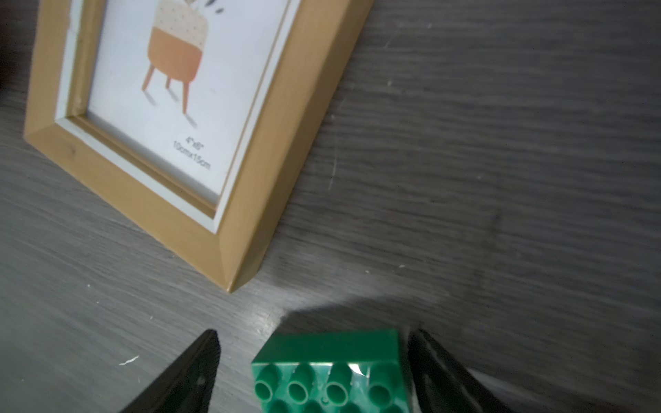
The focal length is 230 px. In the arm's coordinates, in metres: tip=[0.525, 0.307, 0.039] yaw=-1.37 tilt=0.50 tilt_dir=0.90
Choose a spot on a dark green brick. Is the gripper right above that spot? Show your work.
Dark green brick: pixel (329, 372)
Spot straight below the gripper: (331, 319)
Gap right in the picture: about 0.006 m
Gap up in the picture: about -0.009 m
Picture right, in the arm's axes = (cos(yaw), sin(yaw)) = (cos(-1.37), sin(-1.37)) = (0.199, -0.980)
Picture up, in the arm's axes = (-sin(yaw), cos(yaw)) = (0.980, 0.199)
Move = gap right * picture right + gap up * picture up = 0.006 * (0.199, -0.980) + (-0.009) * (0.980, 0.199) = (-0.008, -0.008) m
New position = tip + move = (0.525, 0.307) + (-0.008, -0.008) = (0.517, 0.299) m
Distance to move = sqrt((-0.008)^2 + (-0.008)^2) = 0.011 m
Lined up (within 0.02 m)? 0.011 < 0.02, so yes
